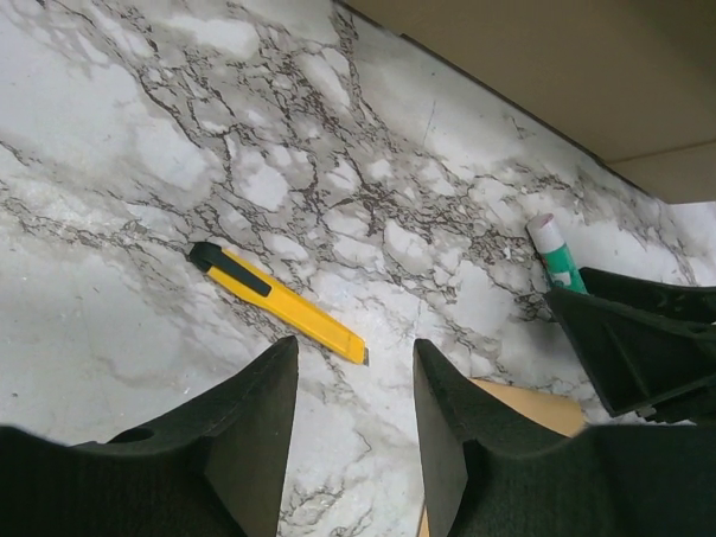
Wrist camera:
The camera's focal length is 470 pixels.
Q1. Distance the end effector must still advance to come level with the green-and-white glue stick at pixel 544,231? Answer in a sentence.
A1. Along the tool axis, the green-and-white glue stick at pixel 544,231 sits beyond the tool tip by 0.158 m.

